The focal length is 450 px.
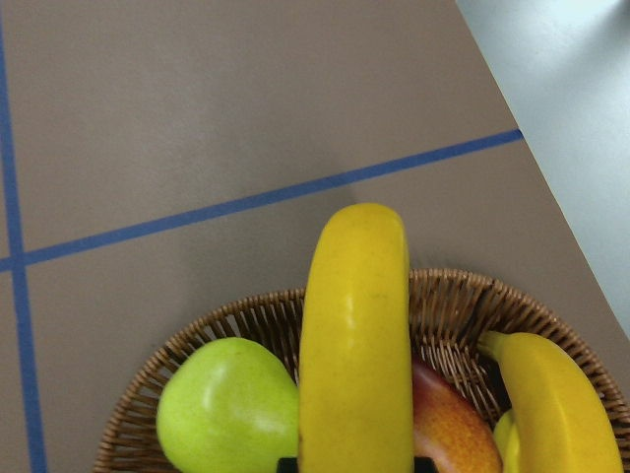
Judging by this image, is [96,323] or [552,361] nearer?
[552,361]

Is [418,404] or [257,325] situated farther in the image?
[257,325]

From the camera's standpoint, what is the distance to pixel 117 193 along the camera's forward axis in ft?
1.219

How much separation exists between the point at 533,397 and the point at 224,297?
21.5 centimetres

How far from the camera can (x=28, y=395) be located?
314 mm

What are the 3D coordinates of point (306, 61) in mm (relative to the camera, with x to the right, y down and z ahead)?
(-8, -162, 424)

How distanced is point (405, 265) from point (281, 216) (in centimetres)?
21.5

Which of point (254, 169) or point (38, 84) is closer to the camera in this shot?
point (254, 169)

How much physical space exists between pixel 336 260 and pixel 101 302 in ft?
0.813

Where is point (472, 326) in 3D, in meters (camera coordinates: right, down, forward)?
(0.101, 0.059, 0.291)

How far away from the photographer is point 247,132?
15.55 inches

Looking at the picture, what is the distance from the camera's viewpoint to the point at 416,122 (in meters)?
0.402

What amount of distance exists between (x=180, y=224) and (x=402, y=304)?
0.253 meters

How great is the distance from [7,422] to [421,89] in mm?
418

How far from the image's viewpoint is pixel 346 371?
136 millimetres

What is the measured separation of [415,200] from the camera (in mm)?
374

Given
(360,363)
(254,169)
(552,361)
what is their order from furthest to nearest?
(254,169), (552,361), (360,363)

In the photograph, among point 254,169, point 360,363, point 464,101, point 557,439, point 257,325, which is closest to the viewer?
point 360,363

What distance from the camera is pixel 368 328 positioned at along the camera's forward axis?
0.461 ft

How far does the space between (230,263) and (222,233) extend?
0.087ft

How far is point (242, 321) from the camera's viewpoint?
275mm

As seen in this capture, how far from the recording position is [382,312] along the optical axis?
0.471 ft

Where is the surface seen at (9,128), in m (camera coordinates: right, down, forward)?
(-0.264, -0.092, 0.390)
